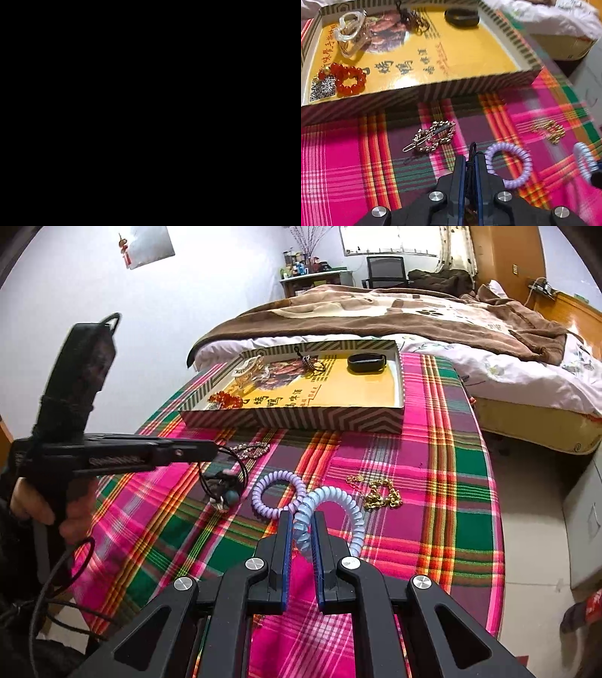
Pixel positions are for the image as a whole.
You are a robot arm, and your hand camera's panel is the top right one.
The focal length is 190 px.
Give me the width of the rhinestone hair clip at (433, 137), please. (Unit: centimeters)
2.5 cm.
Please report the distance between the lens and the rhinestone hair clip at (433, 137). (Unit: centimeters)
18.1 cm.
